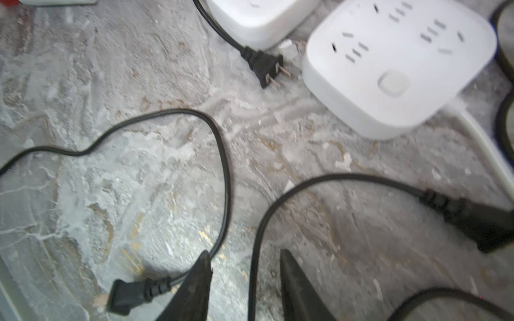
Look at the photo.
Q1. Viewed upside down, would the black plug located at (459, 213) look lower in the photo than the white square power strip located at (395, 55)?
(A) yes
(B) no
A1. B

Q2. Which half, bottom or top, does the white square power strip located at (395, 55) occupy after the frame is given a three-quarter turn clockwise?
(A) top
(B) bottom
A2. A

Q3. Does the left side of the frame lie nearer to the white square power strip located at (395, 55) than the right side does?
(A) yes
(B) no
A3. B

